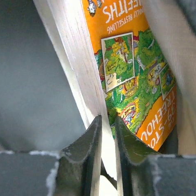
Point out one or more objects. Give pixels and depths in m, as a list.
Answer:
- orange-covered book (127, 81): 0.157 m

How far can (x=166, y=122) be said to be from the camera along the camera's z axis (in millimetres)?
214

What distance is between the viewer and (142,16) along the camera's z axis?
0.156 metres

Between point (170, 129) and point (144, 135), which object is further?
point (170, 129)

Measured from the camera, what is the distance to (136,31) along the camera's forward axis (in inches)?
6.03

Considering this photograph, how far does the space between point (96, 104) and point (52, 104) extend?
0.069 m

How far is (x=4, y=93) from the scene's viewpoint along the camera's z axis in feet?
0.539

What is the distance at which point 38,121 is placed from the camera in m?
0.190

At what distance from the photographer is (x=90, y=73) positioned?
13.7cm

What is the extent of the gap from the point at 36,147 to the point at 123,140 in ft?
0.436

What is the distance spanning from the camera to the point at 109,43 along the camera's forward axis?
13.8cm

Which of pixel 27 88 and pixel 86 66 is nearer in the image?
pixel 86 66

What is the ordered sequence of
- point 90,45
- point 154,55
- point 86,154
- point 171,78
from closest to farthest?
point 86,154 < point 90,45 < point 154,55 < point 171,78

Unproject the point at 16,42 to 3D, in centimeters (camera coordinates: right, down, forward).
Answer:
(-7.2, -4.9, 16.3)

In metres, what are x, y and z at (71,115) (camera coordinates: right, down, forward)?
(-0.031, 0.021, 0.215)

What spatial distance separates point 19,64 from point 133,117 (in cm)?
11.8

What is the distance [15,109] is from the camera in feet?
0.569

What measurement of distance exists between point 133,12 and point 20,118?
0.144 m
